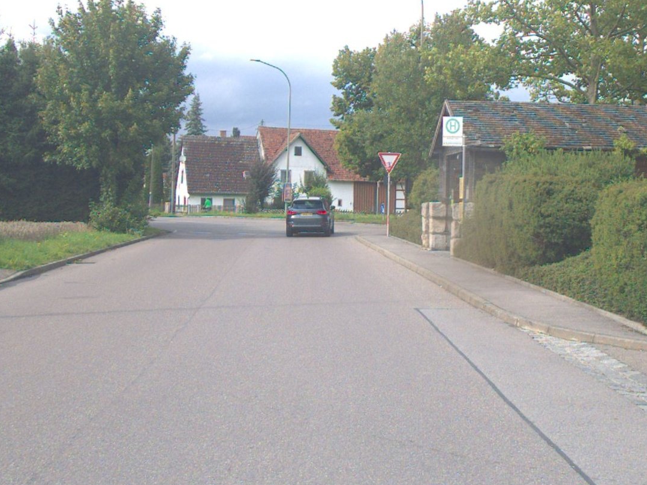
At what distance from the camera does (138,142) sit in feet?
129

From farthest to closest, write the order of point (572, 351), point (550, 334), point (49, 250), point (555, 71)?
1. point (555, 71)
2. point (49, 250)
3. point (550, 334)
4. point (572, 351)

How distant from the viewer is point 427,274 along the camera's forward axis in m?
19.4

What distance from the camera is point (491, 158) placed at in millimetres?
23199

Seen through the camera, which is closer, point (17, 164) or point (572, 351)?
point (572, 351)

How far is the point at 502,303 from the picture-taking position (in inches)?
531

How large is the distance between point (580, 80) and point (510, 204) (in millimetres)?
18194

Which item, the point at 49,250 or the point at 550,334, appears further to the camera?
the point at 49,250

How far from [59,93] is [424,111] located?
46.3 feet

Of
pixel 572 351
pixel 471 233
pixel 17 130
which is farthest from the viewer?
pixel 17 130

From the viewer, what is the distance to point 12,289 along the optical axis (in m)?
17.4

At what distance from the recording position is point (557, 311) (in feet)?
40.6

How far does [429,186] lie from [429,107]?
19.9 feet

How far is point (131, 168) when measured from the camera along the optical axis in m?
37.7

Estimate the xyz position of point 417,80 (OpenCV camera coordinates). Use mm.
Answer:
(3700, -6086, 37710)

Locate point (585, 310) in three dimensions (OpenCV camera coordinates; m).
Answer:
(3.37, 0.84, 12.37)

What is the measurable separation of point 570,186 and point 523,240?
1367 millimetres

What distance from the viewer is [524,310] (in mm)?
12709

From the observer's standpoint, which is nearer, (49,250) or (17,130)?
(49,250)

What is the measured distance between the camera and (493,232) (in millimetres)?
18444

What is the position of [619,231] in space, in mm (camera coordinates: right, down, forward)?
(3470, -121, 11253)

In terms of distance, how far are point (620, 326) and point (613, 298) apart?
0.95m

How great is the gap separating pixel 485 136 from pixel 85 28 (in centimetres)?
2120
